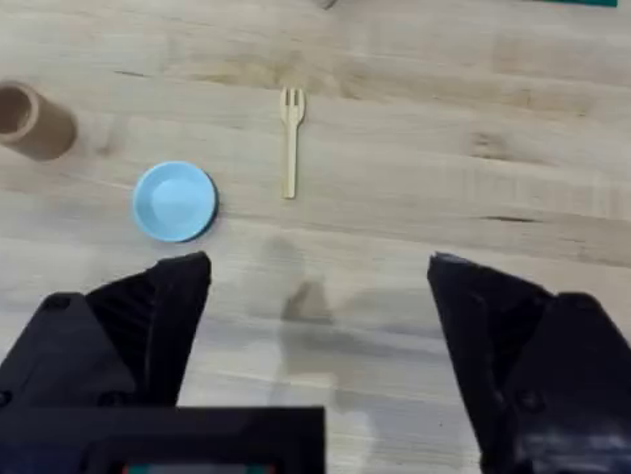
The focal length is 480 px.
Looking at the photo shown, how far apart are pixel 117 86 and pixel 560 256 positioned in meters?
0.47

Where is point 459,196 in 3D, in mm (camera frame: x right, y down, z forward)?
(140, -39, 465)

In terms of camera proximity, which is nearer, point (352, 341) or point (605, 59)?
point (352, 341)

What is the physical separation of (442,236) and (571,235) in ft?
0.40

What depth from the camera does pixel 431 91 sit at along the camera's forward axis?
480 millimetres

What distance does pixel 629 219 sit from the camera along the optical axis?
46.1cm

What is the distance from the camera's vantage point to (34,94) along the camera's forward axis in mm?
427

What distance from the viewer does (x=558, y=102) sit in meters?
0.48

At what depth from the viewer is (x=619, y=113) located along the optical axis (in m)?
0.47

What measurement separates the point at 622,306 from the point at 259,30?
444 millimetres

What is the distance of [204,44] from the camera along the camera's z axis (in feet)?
1.61

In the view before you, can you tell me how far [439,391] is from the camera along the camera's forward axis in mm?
443

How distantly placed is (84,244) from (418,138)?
0.34 m

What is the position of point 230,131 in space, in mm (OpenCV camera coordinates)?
(-84, -106, 477)

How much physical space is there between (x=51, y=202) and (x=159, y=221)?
0.11 metres

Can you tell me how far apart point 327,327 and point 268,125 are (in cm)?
20.5

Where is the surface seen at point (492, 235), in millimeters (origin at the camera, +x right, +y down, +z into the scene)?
(169, -2, 460)

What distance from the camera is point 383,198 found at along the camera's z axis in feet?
1.53

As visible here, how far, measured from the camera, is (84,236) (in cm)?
46.6

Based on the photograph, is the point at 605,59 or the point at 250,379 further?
the point at 605,59
